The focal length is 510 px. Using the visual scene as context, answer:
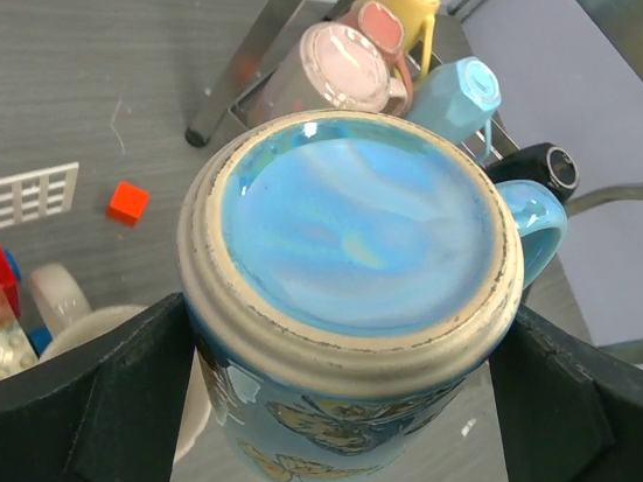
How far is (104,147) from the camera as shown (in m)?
0.456

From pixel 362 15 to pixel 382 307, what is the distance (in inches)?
15.96

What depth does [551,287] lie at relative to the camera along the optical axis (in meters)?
0.700

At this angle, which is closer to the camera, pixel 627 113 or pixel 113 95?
pixel 113 95

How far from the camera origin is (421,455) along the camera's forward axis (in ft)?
1.672

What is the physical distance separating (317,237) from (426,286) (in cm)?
2.6

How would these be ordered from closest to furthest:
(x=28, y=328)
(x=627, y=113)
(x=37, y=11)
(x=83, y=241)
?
(x=28, y=328), (x=83, y=241), (x=37, y=11), (x=627, y=113)

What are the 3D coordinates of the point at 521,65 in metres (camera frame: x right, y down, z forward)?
(0.307, -0.269, 0.758)

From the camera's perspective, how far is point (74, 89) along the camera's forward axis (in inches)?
18.11

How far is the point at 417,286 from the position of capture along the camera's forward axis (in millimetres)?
106

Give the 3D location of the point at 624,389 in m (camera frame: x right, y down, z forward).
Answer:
(0.047, 0.023, 0.075)

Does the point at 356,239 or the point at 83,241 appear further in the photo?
the point at 83,241

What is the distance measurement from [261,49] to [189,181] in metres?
0.157

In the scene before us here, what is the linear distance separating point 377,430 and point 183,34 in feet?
1.708

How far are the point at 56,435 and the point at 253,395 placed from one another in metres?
0.041

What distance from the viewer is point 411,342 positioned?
97 millimetres

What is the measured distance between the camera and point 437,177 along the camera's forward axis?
0.412 ft

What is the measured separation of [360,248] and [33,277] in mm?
251

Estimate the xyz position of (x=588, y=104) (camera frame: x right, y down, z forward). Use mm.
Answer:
(374, -191, 685)

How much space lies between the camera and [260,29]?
367 millimetres

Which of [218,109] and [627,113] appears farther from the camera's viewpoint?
[627,113]

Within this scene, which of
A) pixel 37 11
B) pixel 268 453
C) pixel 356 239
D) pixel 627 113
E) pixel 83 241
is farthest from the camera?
pixel 627 113

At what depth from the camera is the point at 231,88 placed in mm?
424
